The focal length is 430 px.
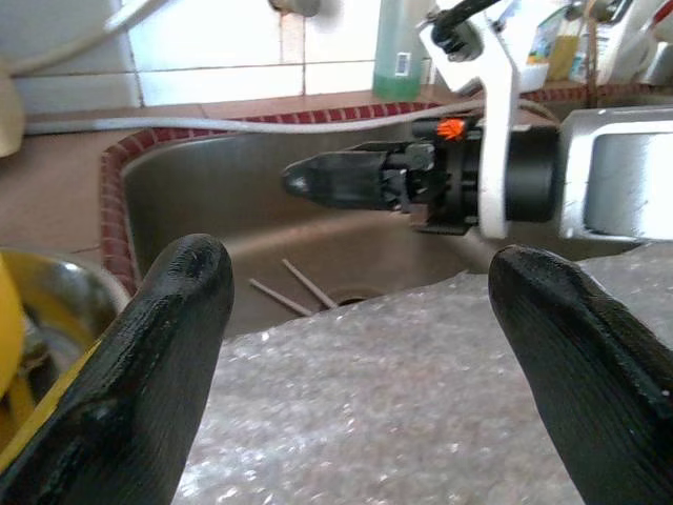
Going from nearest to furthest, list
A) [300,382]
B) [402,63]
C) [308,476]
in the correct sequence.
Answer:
1. [308,476]
2. [300,382]
3. [402,63]

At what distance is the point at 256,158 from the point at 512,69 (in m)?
0.311

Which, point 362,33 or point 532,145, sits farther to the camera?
point 362,33

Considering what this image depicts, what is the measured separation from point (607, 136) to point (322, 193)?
142 mm

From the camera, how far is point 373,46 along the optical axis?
548 mm

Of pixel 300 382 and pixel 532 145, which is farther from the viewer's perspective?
pixel 532 145

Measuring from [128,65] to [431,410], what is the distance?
0.450m

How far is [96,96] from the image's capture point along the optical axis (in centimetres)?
43.1

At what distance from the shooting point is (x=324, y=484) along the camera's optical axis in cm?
13.5

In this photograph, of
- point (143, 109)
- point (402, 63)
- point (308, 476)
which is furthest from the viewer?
point (402, 63)

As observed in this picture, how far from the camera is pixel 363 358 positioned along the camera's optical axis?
0.560 feet

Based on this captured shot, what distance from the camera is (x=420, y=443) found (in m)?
0.147

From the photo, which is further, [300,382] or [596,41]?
[596,41]

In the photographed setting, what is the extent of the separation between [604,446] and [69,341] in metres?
0.209

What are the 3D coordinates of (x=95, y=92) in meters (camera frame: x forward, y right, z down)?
(0.428, -0.251, -0.164)

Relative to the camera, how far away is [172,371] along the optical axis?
0.221 ft

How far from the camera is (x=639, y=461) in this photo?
0.059 meters

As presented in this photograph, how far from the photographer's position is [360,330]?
18.0 cm

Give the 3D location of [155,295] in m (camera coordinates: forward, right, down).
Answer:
(0.074, -0.033, 0.008)

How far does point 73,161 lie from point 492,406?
35.5 cm

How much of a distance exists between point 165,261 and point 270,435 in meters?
0.086

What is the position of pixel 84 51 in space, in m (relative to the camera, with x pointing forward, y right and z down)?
(0.408, -0.250, -0.196)

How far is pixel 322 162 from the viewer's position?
24.2 centimetres
